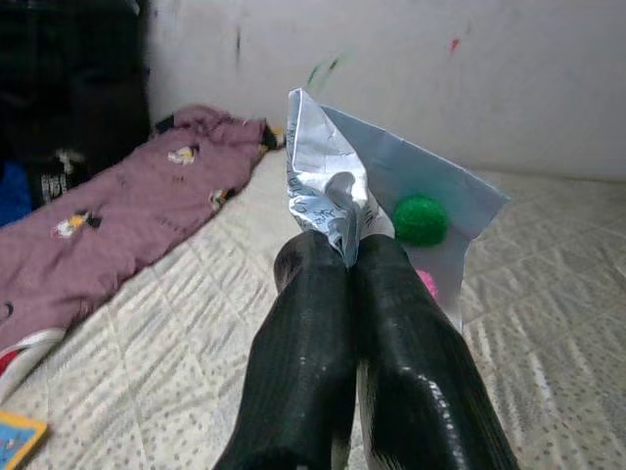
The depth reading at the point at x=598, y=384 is 22.4 inches.
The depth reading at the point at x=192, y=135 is 53.4 inches.
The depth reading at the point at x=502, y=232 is 37.1 inches.
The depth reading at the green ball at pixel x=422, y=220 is 5.3 inches.
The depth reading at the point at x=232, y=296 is 28.2 inches.
